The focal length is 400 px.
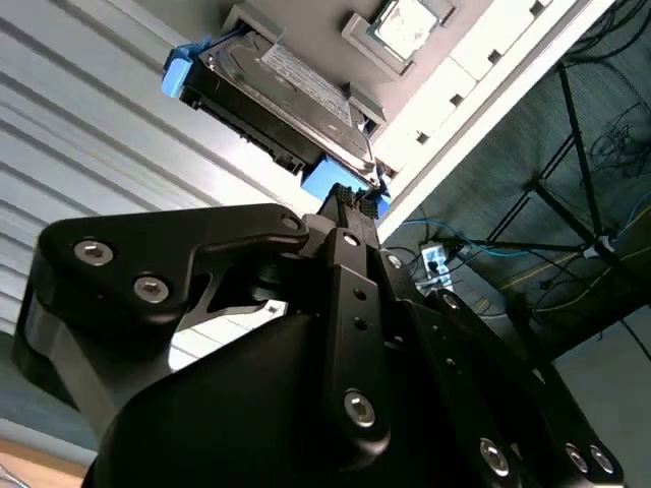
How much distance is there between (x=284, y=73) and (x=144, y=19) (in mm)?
150

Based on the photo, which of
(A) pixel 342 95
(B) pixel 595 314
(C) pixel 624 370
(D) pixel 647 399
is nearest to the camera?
(A) pixel 342 95

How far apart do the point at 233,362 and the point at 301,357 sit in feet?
0.05

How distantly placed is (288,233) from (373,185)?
9.5cm

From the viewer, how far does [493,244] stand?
46.42 inches

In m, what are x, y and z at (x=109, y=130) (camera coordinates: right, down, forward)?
(-0.181, -0.094, 0.336)

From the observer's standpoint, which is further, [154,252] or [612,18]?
[612,18]

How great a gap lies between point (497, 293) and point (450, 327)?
143.2 centimetres

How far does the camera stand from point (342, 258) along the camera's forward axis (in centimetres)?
11.1

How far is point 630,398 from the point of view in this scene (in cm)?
124.5

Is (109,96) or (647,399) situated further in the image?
(647,399)

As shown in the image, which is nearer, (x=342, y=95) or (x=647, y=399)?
(x=342, y=95)

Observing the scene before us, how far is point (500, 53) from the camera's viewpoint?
0.30 m

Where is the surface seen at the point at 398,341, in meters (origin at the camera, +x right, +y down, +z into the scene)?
(0.018, 0.025, 0.100)

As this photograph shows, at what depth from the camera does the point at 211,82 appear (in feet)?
0.55

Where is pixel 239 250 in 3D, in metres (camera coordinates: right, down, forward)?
(-0.020, 0.002, 0.097)

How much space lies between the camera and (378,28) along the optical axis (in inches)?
10.91

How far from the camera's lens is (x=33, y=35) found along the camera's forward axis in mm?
298

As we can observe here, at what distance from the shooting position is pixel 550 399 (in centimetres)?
9.4

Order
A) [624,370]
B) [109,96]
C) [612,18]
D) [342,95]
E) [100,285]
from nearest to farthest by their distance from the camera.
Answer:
[100,285] → [342,95] → [109,96] → [612,18] → [624,370]

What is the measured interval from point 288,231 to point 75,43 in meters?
0.30

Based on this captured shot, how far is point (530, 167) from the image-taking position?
1216mm

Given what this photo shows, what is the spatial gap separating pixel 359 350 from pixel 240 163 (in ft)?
0.98
